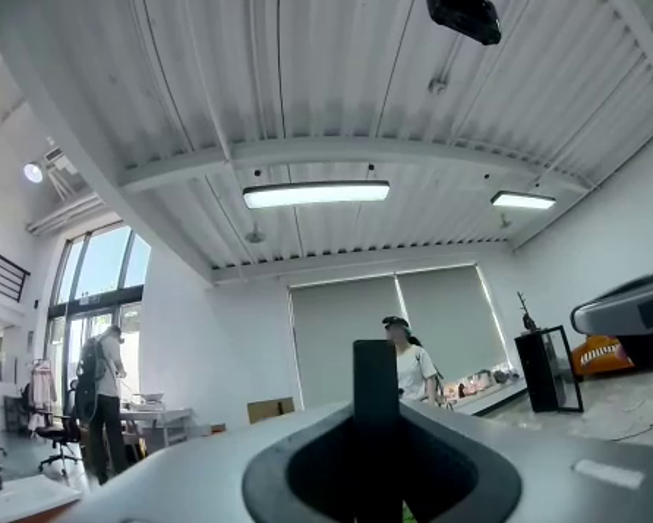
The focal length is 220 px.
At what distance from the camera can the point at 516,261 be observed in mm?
3518

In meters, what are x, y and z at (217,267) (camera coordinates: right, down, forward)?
(-1.558, 0.054, 3.121)

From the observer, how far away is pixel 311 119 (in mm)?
1523

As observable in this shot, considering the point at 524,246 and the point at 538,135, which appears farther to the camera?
the point at 524,246

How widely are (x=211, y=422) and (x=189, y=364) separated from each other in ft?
2.646

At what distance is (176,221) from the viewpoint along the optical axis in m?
2.198

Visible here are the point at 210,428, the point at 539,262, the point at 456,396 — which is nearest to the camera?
the point at 210,428

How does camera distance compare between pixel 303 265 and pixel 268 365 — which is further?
pixel 303 265

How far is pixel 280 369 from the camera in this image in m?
2.640

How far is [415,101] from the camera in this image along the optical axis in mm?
1402

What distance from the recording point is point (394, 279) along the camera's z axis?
134.22 inches

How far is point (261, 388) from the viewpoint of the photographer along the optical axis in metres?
2.512

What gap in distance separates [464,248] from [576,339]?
264.9cm

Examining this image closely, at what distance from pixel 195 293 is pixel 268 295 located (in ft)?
3.584

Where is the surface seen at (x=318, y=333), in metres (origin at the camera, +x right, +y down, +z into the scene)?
(-0.131, 0.985, 2.973)

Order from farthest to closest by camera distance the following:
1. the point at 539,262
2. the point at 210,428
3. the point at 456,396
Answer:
the point at 539,262, the point at 456,396, the point at 210,428

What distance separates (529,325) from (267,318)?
155.95 inches

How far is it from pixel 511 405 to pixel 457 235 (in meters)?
2.864

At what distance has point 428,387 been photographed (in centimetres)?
137.6

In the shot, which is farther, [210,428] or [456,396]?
[456,396]

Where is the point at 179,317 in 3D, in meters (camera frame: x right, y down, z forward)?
(-2.116, 0.715, 2.906)

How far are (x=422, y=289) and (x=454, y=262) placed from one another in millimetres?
868

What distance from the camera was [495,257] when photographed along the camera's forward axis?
11.610 feet
